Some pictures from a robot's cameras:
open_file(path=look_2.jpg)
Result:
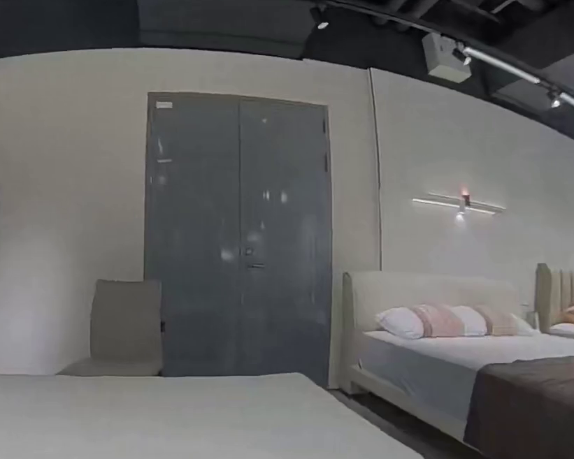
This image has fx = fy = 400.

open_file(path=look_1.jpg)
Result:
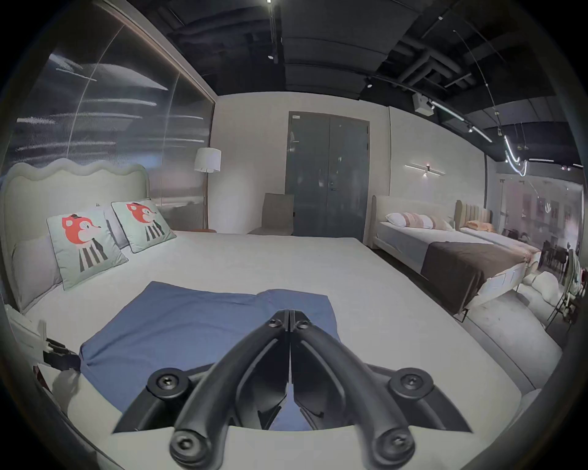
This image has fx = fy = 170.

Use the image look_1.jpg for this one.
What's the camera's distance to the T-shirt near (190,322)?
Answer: 0.37 metres
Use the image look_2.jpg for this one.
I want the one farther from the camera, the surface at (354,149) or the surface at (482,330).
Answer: the surface at (354,149)
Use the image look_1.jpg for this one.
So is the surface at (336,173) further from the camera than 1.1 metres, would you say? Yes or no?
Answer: yes
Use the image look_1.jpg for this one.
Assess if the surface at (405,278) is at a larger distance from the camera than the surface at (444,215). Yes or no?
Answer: no
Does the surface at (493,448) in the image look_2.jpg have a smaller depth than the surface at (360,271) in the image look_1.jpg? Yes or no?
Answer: no
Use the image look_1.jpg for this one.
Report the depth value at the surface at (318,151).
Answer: 2.68 metres
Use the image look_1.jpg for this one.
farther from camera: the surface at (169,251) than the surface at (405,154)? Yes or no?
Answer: no
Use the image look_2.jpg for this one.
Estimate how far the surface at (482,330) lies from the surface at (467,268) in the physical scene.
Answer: 0.87 metres
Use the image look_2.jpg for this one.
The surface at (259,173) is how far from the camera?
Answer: 3.10 metres
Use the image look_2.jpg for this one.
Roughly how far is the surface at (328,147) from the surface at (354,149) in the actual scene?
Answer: 0.24 metres
